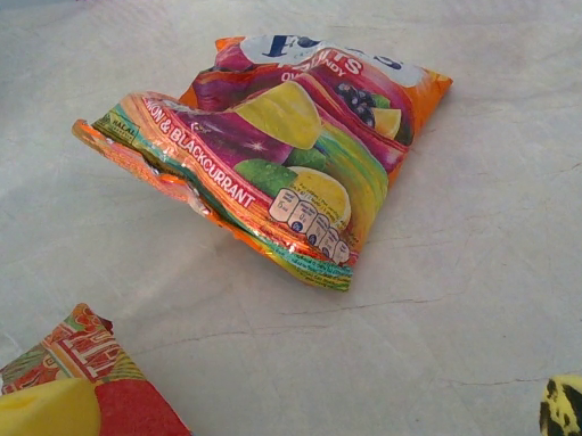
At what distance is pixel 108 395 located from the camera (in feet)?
0.45

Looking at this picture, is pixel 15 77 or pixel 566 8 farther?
pixel 15 77

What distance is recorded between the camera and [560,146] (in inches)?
8.40

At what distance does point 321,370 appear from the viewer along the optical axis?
0.534 feet

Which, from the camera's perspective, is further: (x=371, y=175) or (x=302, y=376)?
(x=371, y=175)

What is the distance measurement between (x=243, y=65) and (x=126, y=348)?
14.4cm

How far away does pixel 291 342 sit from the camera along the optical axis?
0.564ft

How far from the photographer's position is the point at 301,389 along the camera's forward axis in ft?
0.52

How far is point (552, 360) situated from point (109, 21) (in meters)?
0.41

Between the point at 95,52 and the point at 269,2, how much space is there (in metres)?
0.14

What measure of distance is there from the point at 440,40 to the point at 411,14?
0.04 metres

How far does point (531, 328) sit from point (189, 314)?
134 millimetres

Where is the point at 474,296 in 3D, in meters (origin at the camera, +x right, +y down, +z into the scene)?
(0.072, 0.031, 0.171)

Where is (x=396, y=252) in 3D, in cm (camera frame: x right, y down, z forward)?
(4.6, 1.5, 19.0)

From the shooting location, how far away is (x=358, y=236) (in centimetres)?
18.2

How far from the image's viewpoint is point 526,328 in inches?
6.25

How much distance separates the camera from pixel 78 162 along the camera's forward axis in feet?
0.89

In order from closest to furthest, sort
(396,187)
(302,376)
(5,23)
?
(302,376) → (396,187) → (5,23)

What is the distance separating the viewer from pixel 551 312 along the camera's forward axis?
0.16 m

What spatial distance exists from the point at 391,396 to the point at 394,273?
5.1 cm

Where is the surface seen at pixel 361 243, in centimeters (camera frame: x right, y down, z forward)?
(2.9, 1.0, 18.4)

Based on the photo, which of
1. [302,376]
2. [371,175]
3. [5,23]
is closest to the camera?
[302,376]

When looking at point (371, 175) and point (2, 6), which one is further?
point (2, 6)
